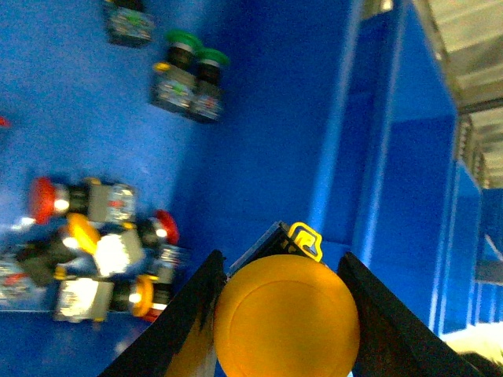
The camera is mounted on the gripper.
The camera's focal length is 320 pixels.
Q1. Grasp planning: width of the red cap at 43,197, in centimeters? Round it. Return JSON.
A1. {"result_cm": 2}

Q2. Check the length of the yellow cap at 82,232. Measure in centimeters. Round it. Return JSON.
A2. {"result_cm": 3}

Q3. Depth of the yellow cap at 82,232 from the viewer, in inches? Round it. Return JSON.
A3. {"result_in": 10}

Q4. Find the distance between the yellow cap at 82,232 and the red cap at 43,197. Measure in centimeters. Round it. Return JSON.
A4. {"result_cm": 4}

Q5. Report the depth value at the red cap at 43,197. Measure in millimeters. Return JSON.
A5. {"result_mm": 237}

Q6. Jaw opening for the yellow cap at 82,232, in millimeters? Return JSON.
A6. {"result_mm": 16}

